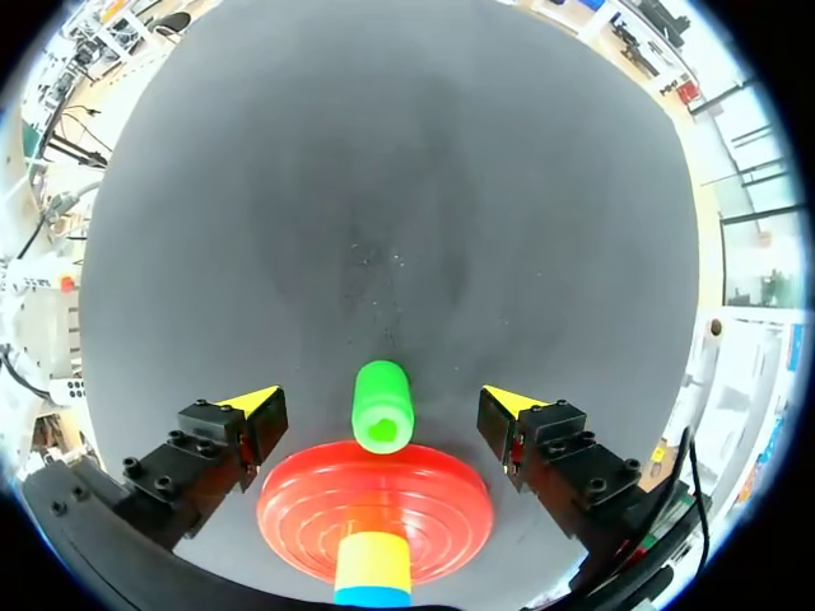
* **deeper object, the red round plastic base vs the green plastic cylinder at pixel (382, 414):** the red round plastic base
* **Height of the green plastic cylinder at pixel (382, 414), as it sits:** 5.5 cm
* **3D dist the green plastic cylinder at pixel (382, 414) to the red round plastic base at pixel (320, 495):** 8.9 cm
